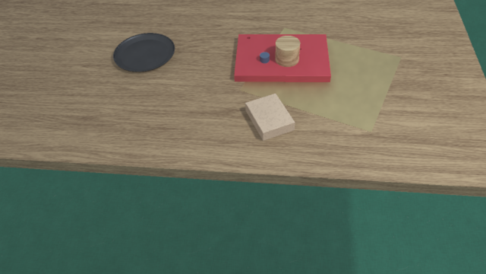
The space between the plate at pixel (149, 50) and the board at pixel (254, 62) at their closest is 13.7 cm.
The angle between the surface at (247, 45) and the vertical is 90°.
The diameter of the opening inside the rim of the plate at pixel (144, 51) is 13.1 cm.
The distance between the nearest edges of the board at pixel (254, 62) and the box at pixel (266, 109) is 5.6 cm.
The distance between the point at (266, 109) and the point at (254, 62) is 14.3 cm.
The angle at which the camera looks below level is 49°.
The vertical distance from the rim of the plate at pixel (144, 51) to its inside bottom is 0.8 cm.
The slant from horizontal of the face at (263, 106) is 0°.
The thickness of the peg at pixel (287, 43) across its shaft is 4.9 cm.
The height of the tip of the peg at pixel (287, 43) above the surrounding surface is 4.1 cm.
